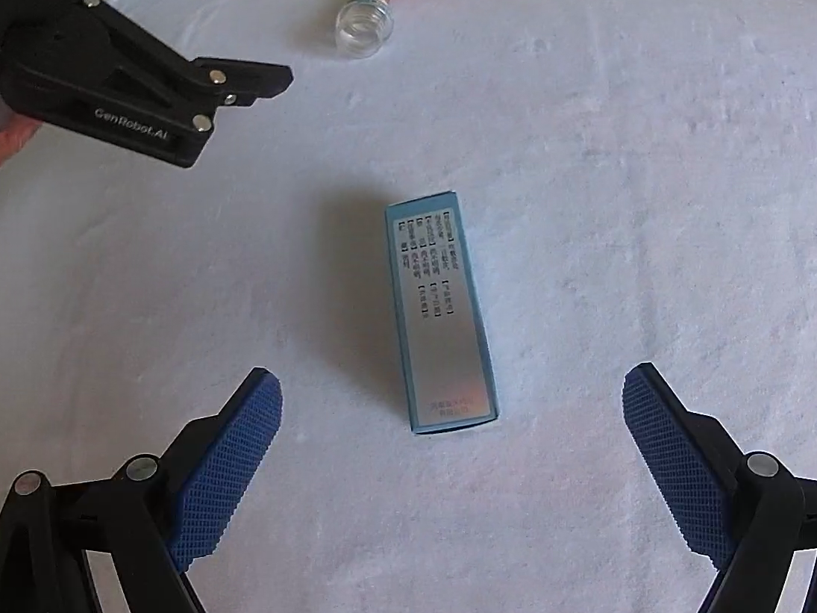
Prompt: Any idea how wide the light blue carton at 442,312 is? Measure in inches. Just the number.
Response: 1.0

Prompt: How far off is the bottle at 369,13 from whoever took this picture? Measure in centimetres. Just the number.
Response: 21.4

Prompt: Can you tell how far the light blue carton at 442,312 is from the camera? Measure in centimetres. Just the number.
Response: 13.4

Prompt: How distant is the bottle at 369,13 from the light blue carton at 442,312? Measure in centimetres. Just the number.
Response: 16.8

